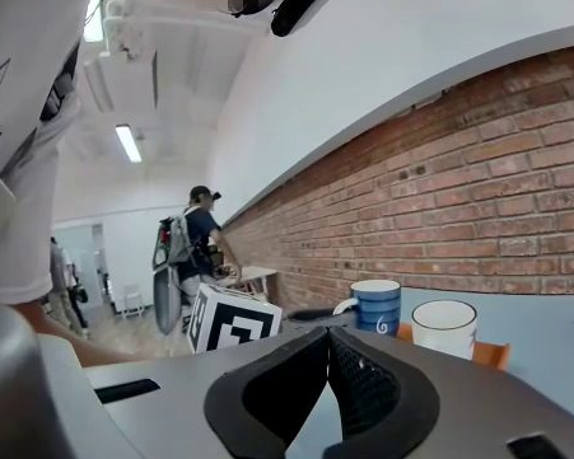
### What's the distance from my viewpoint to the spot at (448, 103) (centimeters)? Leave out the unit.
41.9

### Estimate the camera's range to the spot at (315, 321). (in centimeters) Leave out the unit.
21.7

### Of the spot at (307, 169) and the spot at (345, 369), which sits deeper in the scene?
spot at (307, 169)

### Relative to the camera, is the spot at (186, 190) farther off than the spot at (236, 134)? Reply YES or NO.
YES

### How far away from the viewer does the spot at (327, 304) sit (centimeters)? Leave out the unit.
112.3

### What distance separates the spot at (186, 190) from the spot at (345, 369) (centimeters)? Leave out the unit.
490.1

